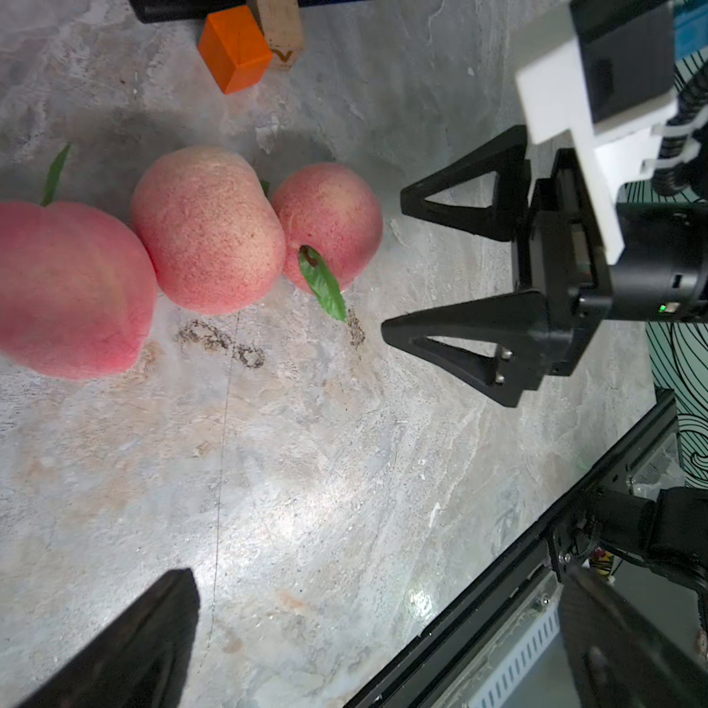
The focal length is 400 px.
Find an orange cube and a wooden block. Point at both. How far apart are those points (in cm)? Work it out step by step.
Orange cube: pixel (235, 50), depth: about 24.2 cm
Wooden block: pixel (285, 48), depth: about 26.2 cm
Difference across the image: about 3.1 cm
Depth difference = 26.2 - 24.2 = 2.0 cm
Total distance = sqrt(difference across the image^2 + depth difference^2) = sqrt(3.1^2 + 2.0^2) = 3.7 cm
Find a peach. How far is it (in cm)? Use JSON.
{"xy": [203, 217], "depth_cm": 19.8}
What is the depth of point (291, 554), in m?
0.284
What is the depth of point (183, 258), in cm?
19.7
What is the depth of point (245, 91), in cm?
27.2
